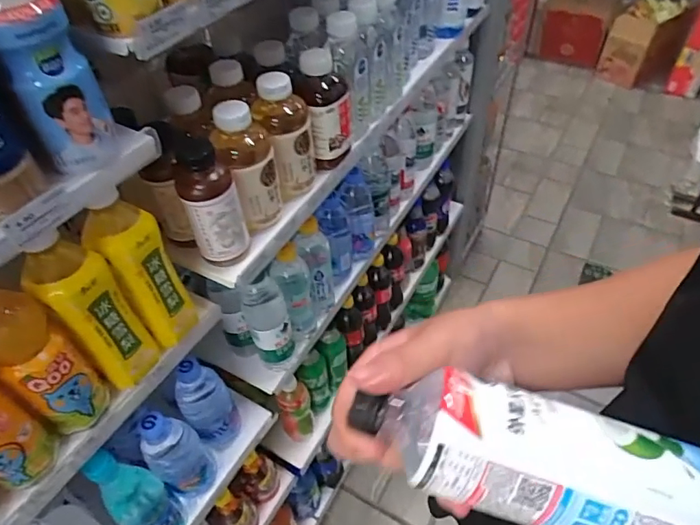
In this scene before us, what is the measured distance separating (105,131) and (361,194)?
1.840ft

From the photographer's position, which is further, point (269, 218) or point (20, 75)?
point (269, 218)

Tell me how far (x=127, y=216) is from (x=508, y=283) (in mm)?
1654

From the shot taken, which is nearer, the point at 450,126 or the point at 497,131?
the point at 450,126

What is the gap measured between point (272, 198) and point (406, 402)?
0.389m

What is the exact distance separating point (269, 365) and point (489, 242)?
1430mm

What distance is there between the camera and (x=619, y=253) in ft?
6.463

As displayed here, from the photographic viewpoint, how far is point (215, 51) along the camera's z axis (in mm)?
690

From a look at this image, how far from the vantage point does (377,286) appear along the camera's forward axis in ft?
3.492

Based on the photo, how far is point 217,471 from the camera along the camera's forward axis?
2.438ft

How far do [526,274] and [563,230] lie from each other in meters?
0.308

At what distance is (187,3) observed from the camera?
40.7 cm

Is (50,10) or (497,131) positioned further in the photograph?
(497,131)

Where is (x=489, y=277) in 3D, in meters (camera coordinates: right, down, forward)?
(0.546, 0.060, 1.890)

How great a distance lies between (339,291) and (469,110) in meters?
0.689

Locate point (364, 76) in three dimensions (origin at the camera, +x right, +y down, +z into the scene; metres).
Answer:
(0.020, -0.268, 0.699)

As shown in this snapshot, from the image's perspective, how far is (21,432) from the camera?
433 millimetres

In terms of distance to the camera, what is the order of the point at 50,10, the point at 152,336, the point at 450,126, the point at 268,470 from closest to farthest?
the point at 50,10, the point at 152,336, the point at 268,470, the point at 450,126

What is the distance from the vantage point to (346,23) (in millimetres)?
658

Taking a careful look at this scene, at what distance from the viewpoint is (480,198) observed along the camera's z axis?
6.122ft

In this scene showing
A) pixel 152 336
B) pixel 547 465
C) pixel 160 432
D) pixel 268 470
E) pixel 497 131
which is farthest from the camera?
pixel 497 131

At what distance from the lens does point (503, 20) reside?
1261mm

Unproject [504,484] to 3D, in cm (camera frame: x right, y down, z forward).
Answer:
(7.5, 10.8, 23.6)
